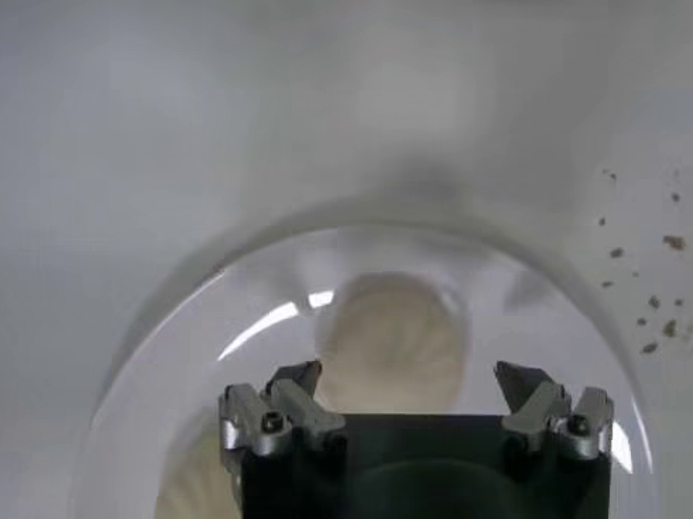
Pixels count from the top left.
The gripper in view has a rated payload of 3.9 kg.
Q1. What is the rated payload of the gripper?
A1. 3.9 kg

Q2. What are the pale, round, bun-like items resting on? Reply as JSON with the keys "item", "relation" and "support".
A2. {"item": "pale round buns", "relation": "on", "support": "plate"}

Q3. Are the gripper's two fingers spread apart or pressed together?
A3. Spread apart

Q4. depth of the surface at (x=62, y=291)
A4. 27.3 centimetres

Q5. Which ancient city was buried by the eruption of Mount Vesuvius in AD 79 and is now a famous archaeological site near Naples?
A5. Pompeii

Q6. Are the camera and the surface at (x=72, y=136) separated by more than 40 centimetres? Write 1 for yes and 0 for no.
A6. 0

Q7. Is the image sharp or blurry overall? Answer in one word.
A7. Blurry

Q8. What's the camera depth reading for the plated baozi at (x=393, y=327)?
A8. 26.7 centimetres

